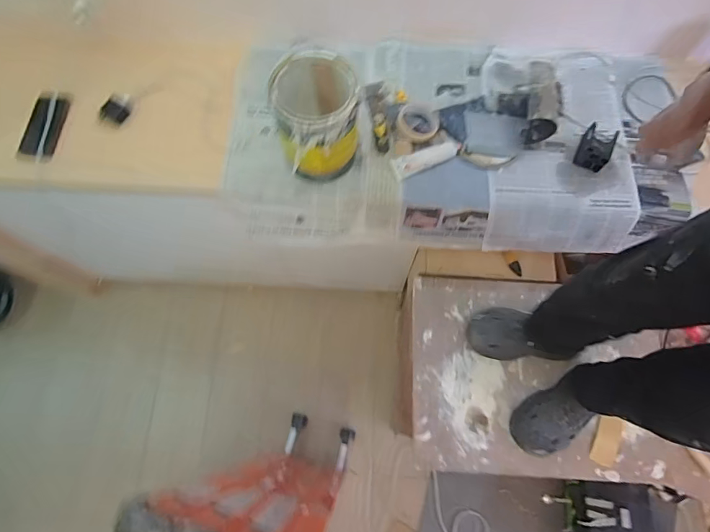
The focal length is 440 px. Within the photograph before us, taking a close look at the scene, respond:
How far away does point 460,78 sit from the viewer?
40.17 inches

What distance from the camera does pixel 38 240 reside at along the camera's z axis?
1.375 metres

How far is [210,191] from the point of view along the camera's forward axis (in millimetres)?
946

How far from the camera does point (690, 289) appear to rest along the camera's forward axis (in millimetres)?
546

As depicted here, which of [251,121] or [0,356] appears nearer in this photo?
[251,121]

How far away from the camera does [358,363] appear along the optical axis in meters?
1.628

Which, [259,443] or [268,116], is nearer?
[268,116]

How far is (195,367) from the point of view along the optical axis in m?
2.111

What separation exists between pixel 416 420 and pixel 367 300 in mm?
693

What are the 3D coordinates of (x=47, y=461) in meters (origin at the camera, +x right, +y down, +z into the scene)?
(-1.251, 0.794, 1.792)

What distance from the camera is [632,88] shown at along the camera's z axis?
103.3 centimetres

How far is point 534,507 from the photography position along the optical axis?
153.5 cm

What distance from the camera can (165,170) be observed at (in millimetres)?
973

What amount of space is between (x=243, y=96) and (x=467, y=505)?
1471mm

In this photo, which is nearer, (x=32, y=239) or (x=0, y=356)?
(x=32, y=239)

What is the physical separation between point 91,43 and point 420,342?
104.9 cm

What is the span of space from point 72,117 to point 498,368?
1.168m

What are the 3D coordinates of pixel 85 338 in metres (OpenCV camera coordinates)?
(-1.217, 0.327, 1.969)

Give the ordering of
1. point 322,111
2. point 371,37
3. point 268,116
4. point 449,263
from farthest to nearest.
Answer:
point 449,263
point 371,37
point 268,116
point 322,111

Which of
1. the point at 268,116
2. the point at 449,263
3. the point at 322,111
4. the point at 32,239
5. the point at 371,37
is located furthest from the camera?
the point at 32,239

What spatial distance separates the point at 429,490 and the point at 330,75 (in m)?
1.412

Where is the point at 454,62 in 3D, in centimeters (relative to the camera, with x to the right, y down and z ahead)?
(24.1, -49.3, 103.7)

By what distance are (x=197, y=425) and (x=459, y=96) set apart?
72.35 inches
